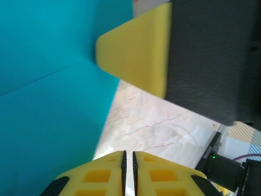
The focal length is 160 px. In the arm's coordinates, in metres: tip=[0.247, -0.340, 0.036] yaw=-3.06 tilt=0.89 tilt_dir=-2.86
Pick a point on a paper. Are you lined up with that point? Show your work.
Paper: pixel (49, 102)
Spot straight below the gripper: (105, 146)
Gap right in the image ~ -0.031 m
Gap up in the image ~ 0.039 m
Image right, in the arm's axes = (cos(yaw), sin(yaw)) = (cos(-3.06), sin(-3.06)) = (-0.997, -0.082)
Image up, in the arm's axes = (-sin(yaw), cos(yaw)) = (0.082, -0.997)
Move = gap right * image right + gap up * image up = -0.031 * (-0.997, -0.082) + 0.039 * (0.082, -0.997) = (0.034, -0.036) m
Goal = tip + move = (0.247, -0.340) + (0.034, -0.036) = (0.281, -0.376) m
Distance to move = sqrt(0.034**2 + (-0.036)**2) = 0.050 m
Lined up (within 0.02 m)? 0.050 >= 0.02, so no
